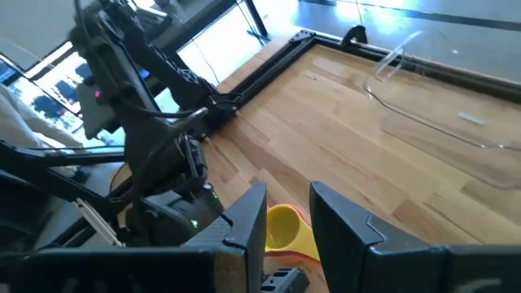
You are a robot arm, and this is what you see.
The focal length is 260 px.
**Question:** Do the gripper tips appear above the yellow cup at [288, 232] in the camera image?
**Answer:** yes

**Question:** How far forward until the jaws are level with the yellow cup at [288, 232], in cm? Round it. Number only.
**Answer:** 24

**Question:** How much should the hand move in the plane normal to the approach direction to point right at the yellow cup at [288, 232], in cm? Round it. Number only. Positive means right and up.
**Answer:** [3, -21]

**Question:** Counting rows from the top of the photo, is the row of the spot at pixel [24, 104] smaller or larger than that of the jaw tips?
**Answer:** smaller

